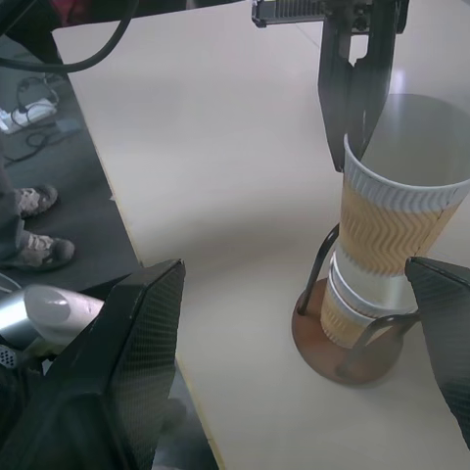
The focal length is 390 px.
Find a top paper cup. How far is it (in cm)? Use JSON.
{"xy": [424, 188], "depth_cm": 17.0}
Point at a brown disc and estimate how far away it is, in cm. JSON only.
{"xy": [324, 356], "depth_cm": 34.5}
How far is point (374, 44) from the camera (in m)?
0.17
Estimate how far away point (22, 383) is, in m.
0.39
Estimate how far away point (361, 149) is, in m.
0.19
